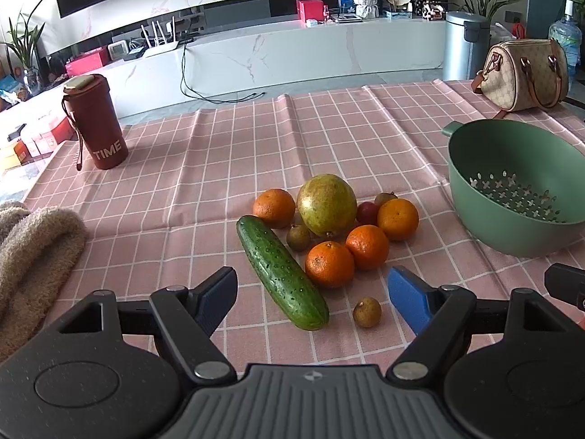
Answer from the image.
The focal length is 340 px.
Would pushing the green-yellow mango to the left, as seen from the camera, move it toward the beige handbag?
No.
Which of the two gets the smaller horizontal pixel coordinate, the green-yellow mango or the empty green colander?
The green-yellow mango.
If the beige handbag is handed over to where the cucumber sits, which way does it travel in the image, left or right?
Left.
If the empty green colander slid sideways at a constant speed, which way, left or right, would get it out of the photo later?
Left.
